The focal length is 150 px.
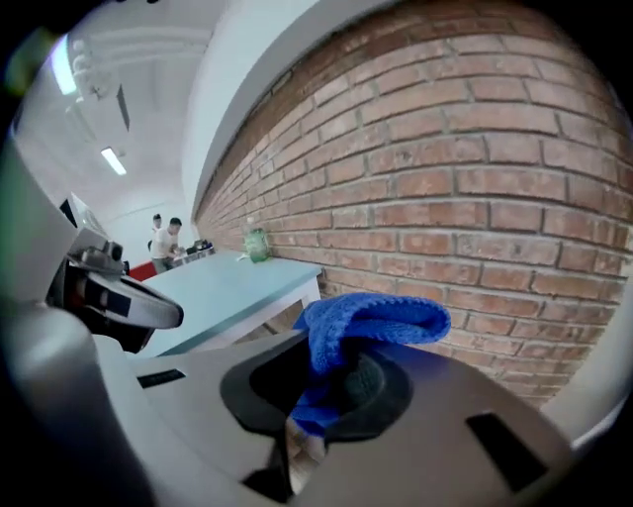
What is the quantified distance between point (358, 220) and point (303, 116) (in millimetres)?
376

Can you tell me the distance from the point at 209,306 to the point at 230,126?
79.6 cm

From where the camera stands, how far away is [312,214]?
47.7 centimetres

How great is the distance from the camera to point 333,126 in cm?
32.3

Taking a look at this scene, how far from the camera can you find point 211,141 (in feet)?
1.961

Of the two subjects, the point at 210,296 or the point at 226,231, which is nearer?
the point at 210,296

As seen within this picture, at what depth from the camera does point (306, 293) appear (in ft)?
1.592

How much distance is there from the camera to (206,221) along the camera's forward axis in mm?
1927

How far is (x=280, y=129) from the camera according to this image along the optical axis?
0.444 metres

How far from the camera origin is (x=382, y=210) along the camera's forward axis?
325 mm

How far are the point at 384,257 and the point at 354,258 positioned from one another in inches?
3.47

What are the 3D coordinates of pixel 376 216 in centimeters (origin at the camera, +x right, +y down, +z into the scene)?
(13.9, -9.2, 34.0)

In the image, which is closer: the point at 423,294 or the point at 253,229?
the point at 423,294

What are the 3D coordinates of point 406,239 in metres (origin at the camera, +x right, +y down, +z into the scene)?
(0.197, -0.035, 0.307)

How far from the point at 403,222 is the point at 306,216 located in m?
0.307

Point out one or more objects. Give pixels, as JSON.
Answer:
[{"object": "cloth", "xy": [372, 322]}]

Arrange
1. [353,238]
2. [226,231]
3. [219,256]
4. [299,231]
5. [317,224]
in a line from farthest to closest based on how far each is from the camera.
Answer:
[226,231] > [219,256] > [299,231] > [317,224] > [353,238]

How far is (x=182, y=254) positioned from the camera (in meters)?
1.784
